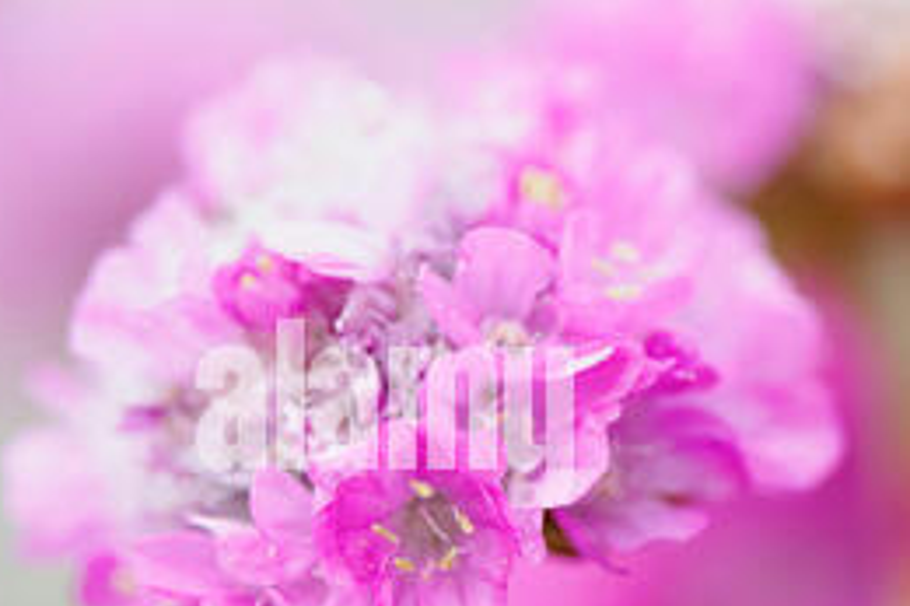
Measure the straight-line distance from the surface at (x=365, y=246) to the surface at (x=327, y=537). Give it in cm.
about 1 cm
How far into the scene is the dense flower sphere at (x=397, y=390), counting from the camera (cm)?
about 12 cm
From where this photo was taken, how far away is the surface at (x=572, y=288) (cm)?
about 12 cm
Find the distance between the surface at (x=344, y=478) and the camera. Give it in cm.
about 12 cm
